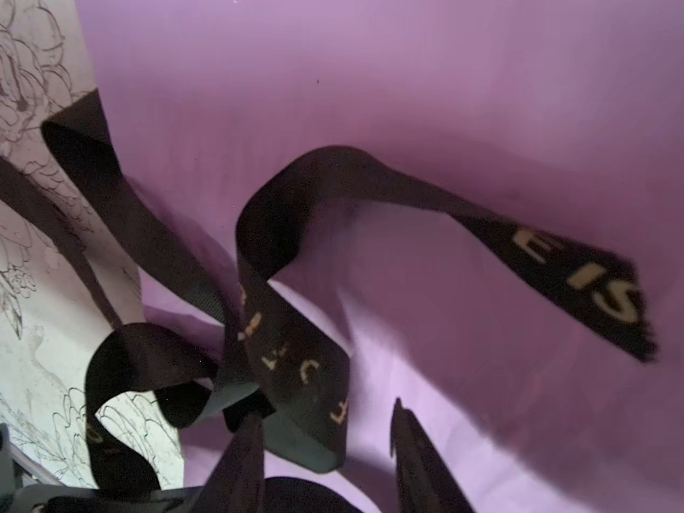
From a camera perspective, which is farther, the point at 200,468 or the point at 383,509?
the point at 200,468

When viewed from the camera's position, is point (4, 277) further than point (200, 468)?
Yes

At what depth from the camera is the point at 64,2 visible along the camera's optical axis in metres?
0.135

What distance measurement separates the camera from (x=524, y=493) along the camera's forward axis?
0.340 feet

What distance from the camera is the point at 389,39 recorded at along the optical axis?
0.076 metres

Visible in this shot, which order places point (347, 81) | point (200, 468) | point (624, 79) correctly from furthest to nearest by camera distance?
point (200, 468), point (347, 81), point (624, 79)

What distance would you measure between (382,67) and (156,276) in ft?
0.360

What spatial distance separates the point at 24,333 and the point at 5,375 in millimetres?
54

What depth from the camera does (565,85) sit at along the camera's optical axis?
6.7cm

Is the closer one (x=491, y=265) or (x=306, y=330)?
(x=491, y=265)

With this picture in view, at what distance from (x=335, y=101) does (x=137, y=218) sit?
9.1 cm

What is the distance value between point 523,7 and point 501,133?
21mm

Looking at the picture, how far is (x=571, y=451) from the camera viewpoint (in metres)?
0.093

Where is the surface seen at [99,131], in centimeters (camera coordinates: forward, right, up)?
(12.6, -8.9, 4.3)

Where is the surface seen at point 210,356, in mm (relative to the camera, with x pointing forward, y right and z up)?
(146, -53, -37)

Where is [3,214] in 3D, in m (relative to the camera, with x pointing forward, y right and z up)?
(0.193, -0.190, 0.022)

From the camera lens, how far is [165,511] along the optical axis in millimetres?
139

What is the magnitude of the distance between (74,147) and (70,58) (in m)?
0.043

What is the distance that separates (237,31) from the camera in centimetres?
9.0

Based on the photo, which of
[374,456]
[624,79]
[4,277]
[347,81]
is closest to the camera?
[624,79]

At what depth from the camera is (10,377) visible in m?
0.248

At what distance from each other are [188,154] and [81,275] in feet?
0.384

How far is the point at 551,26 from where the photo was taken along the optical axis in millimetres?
64
